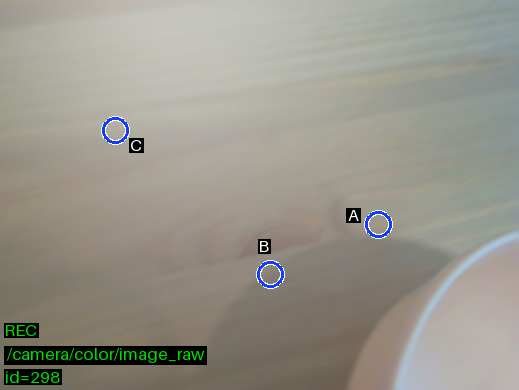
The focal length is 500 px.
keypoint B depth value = 19.3 cm
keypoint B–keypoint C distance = 8.3 cm
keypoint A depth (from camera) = 20.3 cm
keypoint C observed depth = 19.6 cm
